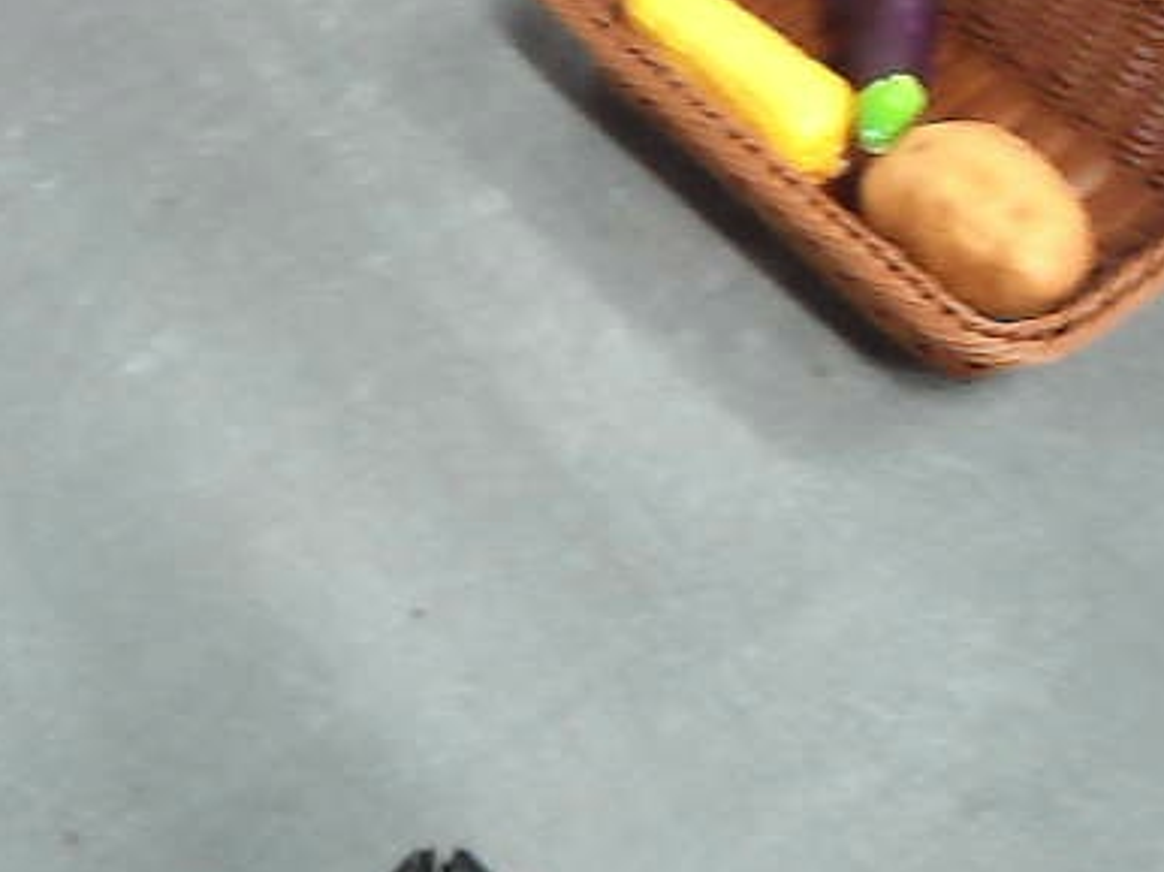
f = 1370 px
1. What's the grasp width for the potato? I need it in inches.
2.3 in
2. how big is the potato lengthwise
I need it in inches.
3.5 in
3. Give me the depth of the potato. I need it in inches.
20.5 in
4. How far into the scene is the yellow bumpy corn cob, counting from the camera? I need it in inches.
21.8 in
